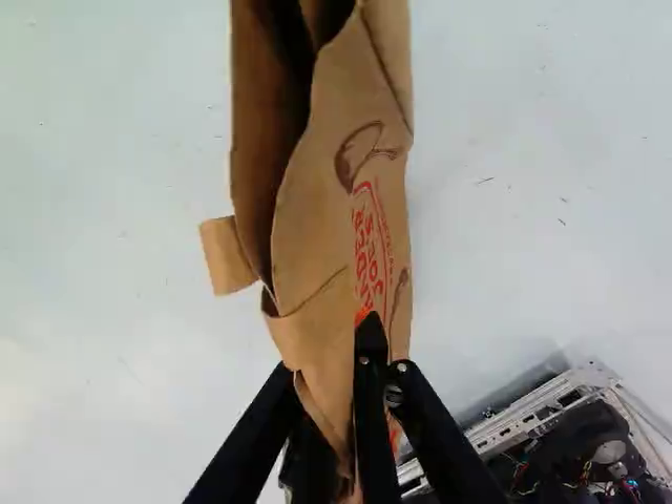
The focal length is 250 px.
Compute the depth of the spot at pixel (x=488, y=310) in camera coordinates. (Unit: mm) Format: JSON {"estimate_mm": 483}
From the camera's point of view, which is nearer: the spot at pixel (x=578, y=201) or the spot at pixel (x=213, y=376)? Format: JSON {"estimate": "spot at pixel (x=578, y=201)"}
For my depth test, please say which of the spot at pixel (x=473, y=282) and the spot at pixel (x=204, y=455) is the farther object. Format: JSON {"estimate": "spot at pixel (x=204, y=455)"}
farther from camera: the spot at pixel (x=553, y=109) or the spot at pixel (x=146, y=200)? Format: JSON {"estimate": "spot at pixel (x=146, y=200)"}
